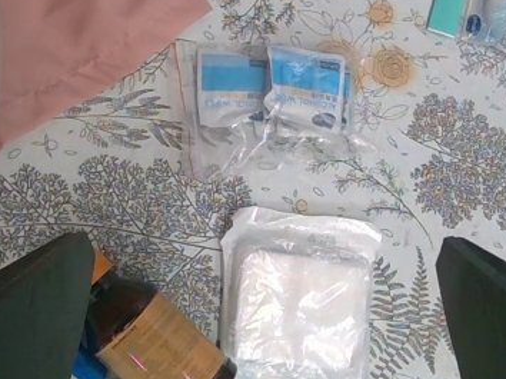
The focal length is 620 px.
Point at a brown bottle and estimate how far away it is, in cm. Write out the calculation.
Position in the image: (145, 338)
Opposite edges: (114, 374), (176, 309)
Apparent span = √((176 − 114)² + (374 − 309)²) = 90 px
Real span ≈ 4.2 cm
Distance = focal length × real span ÷ apparent span = 620 × 4.2 ÷ 90 = 28.9 cm
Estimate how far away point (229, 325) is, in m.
0.34
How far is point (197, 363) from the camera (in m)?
0.30
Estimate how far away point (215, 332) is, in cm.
34.4
